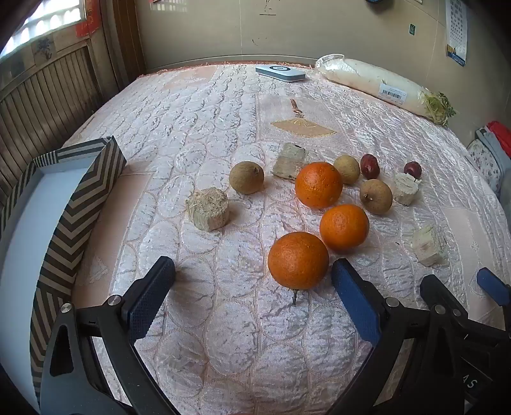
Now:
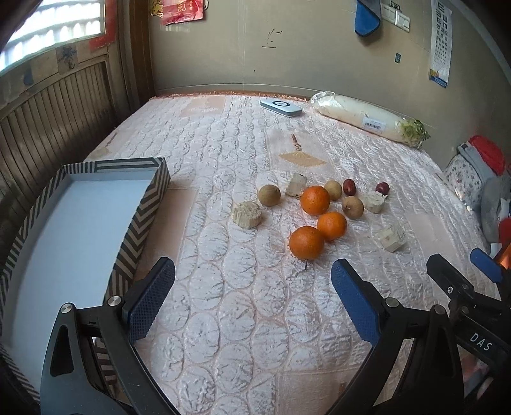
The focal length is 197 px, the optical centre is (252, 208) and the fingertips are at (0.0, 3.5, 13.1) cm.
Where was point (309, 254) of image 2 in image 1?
[299, 284]
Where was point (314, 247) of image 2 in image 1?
[308, 274]
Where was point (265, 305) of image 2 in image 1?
[221, 357]
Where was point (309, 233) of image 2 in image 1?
[302, 249]
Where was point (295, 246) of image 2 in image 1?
[276, 270]
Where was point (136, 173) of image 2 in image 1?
[90, 159]
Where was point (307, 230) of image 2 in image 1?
[299, 241]
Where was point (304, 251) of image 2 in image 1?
[291, 279]
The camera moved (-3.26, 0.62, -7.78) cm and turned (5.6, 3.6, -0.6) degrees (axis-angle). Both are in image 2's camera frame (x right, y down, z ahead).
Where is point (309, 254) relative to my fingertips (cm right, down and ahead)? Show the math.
In image 1: (299, 284)
Lens distortion: small
Without the rotation = (299, 284) rotated by (-5.6, -3.6, 0.6) degrees = (287, 306)
Parallax in y = 306 − 254 = 52 px
Pixels from centre = 306 − 208 = 98 px
Depth = (focal length × move down − pixels from centre × move ahead) ÷ parallax = (197 × 0.62 − 98 × (-7.78)) ÷ 52 = (122.14 − (-762.44)) ÷ 52 = 884.58 ÷ 52 = 17.0 cm
Right of the camera ≈ 5.1 cm
Down from the camera ≈ 4.1 cm
From the fingertips = (right, down, depth) − fingertips = (5.1, 4.1, 17.0) − (0.0, 3.5, 13.1) = (5.1, 0.6, 3.9) cm
Is that point where the fingertips would close? no
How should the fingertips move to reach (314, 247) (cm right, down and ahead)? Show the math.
In image 1: (308, 274)
Lens distortion: small
Without the rotation = (308, 274) rotated by (-5.6, -3.6, 0.6) degrees = (296, 295)
Parallax in y = 295 − 247 = 48 px
Pixels from centre = 295 − 208 = 87 px
Depth = (focal length × move down − pixels from centre × move ahead) ÷ parallax = (197 × 0.62 − 87 × (-7.78)) ÷ 48 = (122.14 − (-676.86)) ÷ 48 = 799 ÷ 48 = 16.6 cm
Right of the camera ≈ 5.4 cm
Down from the camera ≈ 3.5 cm
From the fingertips = (right, down, depth) − fingertips = (5.4, 3.5, 16.6) − (0.0, 3.5, 13.1) = (5.4, 0.0, 3.5) cm
Is that point where the fingertips would close? no
